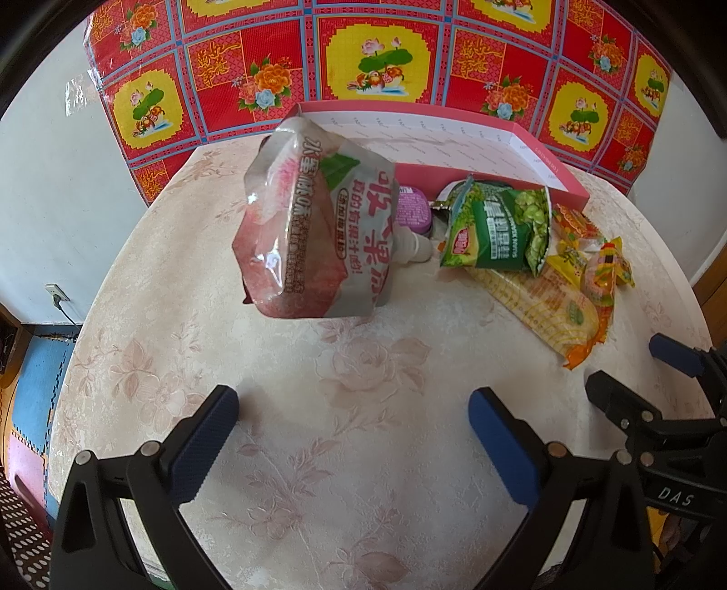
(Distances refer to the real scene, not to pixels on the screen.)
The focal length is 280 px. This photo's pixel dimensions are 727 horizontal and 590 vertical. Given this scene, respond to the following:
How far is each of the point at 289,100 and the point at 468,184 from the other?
253 mm

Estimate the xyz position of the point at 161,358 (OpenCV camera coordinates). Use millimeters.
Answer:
(-100, 26, 120)

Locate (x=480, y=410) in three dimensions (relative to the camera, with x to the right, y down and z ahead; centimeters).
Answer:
(5.1, 3.9, 9.5)

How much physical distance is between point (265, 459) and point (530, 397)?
0.126m

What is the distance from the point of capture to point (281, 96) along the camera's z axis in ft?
0.803

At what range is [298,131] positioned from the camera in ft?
0.255

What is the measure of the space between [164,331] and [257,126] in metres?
0.280

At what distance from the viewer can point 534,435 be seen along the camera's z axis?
68 millimetres

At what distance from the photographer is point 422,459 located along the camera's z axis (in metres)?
0.099

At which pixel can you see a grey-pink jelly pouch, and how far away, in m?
(314, 222), 0.089 m

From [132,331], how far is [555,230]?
30.9 centimetres

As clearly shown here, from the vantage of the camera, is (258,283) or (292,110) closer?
(258,283)

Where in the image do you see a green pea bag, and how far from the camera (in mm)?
[498,227], 109 mm

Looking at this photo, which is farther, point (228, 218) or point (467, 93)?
point (467, 93)

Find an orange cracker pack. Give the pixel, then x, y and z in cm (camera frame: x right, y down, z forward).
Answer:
(554, 309), at (10.0, 0.0, 11.1)

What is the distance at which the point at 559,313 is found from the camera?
109 mm

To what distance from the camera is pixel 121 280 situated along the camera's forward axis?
14.7 cm

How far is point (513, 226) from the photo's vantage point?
109mm

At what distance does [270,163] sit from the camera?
83mm

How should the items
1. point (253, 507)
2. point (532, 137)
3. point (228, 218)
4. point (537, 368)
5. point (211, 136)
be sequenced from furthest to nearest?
point (211, 136) → point (532, 137) → point (228, 218) → point (537, 368) → point (253, 507)
